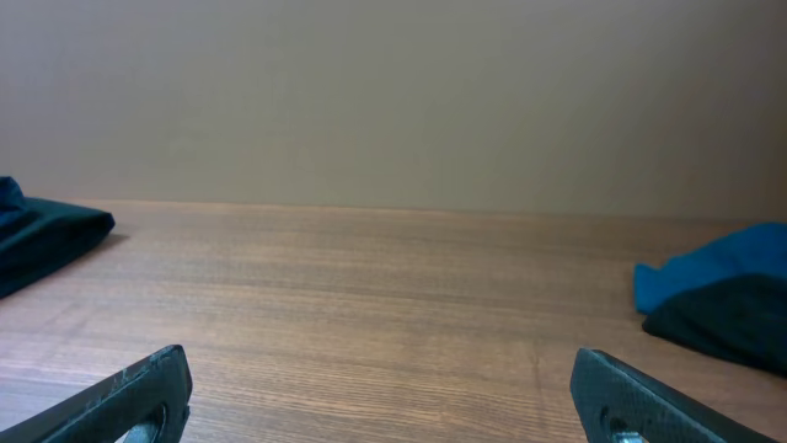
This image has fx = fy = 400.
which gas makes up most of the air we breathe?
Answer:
nitrogen
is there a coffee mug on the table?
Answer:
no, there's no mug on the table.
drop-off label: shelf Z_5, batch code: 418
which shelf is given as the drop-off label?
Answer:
shelf Z_5
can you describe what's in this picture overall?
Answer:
it's a view across a brown wood-look table with a plain pale wall or panel behind it. there are dark and blue pieces of fabric at the left and right edges, and the middle of the table is empty. two dark gripper fingers poke in at the bottom corners.
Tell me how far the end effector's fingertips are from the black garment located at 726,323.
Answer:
about 38.3 cm
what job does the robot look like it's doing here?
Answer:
probably handling or sorting cloth
